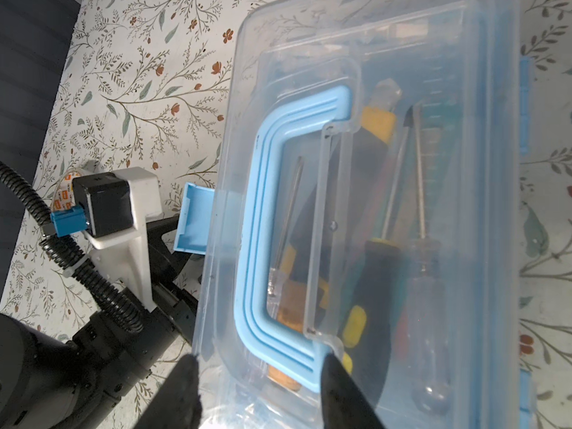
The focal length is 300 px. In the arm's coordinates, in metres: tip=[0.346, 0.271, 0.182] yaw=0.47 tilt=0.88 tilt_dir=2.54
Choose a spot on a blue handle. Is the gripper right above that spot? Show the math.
Blue handle: at (272, 341)
Where the gripper would land: (305, 349)
Error right in the image ≈ -0.016 m
Error up in the image ≈ 0.001 m
Image right, in the arm's axes = (cos(yaw), sin(yaw)) = (cos(0.47), sin(0.47)) = (0.892, 0.453)
Image up, in the arm's axes = (-sin(yaw), cos(yaw)) = (-0.453, 0.892)
Move = error right * image right + error up * image up = -0.016 * (0.892, 0.453) + 0.001 * (-0.453, 0.892) = (-0.015, -0.006) m
New position = tip + move = (0.346, 0.271) + (-0.015, -0.006) = (0.331, 0.265) m
Distance to move = sqrt((-0.015)^2 + (-0.006)^2) = 0.016 m
Lined up (within 0.02 m)? 0.016 < 0.02, so yes
